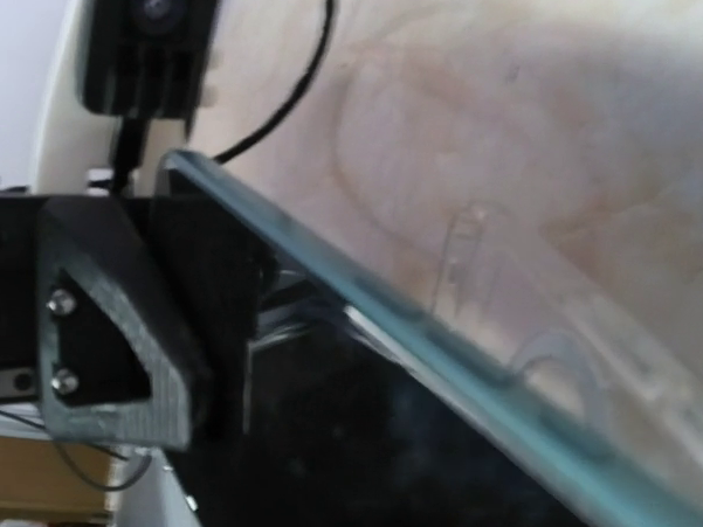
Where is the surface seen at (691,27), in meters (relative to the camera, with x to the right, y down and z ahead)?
(0.077, -0.053, 0.119)

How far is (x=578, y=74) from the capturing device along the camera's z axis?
0.150 m

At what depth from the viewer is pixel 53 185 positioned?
174mm

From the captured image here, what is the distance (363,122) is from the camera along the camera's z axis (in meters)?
0.268

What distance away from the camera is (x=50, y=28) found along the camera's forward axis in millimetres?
622

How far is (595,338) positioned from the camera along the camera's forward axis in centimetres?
13.3

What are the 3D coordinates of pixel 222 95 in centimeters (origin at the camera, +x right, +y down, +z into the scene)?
(-12.9, -16.9, 57.9)

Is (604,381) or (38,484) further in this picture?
(38,484)

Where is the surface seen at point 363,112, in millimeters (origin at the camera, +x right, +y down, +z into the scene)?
(5, -69, 269)

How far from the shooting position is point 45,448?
5.326 feet

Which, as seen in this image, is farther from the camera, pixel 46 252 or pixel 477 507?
pixel 46 252

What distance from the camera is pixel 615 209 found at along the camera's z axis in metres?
0.133

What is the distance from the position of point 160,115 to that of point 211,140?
1.476 ft

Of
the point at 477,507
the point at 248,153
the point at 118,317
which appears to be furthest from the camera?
the point at 248,153

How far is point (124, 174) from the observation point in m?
0.174

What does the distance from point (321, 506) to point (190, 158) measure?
75mm

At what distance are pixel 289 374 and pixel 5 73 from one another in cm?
71.2

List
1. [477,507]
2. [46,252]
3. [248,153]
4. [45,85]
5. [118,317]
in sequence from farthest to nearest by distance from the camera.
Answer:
[45,85], [248,153], [46,252], [118,317], [477,507]

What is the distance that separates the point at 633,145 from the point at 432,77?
0.103m

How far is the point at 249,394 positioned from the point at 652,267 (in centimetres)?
8.9

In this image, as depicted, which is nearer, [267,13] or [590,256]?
[590,256]

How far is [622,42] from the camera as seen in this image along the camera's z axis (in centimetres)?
13.7

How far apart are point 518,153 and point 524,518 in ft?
0.448
